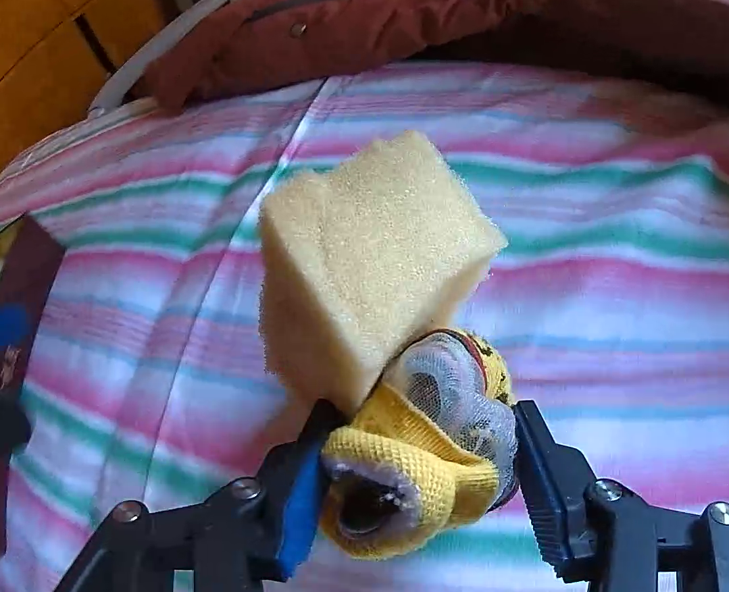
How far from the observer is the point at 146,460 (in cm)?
17.3

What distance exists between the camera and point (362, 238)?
0.094m

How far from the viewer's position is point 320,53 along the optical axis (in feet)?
0.871

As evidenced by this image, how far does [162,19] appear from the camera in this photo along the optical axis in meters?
1.051

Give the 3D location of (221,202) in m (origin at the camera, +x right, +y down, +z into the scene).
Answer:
(-0.096, -0.061, 0.260)

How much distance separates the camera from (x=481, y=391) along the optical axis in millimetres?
91

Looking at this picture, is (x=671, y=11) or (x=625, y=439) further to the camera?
(x=671, y=11)

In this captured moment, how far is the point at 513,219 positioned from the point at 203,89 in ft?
0.906

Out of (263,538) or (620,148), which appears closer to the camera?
(263,538)

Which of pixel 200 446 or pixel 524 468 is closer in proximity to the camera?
pixel 524 468

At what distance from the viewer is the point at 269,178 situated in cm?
23.9

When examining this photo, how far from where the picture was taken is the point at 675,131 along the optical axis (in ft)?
0.599

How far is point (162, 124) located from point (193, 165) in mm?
111

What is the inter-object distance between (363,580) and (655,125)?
28.3 centimetres

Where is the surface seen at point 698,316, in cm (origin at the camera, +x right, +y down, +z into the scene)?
(14.5, 0.9, 13.9)

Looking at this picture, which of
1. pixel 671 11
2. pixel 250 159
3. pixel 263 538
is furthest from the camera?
pixel 250 159

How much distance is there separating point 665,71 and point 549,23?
0.285 ft

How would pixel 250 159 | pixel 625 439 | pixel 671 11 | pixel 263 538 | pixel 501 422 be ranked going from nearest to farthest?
pixel 263 538, pixel 501 422, pixel 625 439, pixel 671 11, pixel 250 159

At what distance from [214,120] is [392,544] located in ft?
1.070

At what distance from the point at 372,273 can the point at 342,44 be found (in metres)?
0.242

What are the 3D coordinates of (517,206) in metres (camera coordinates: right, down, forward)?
(0.073, -0.044, 0.190)

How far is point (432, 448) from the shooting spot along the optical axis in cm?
8.5

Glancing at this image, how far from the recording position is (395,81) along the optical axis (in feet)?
0.868
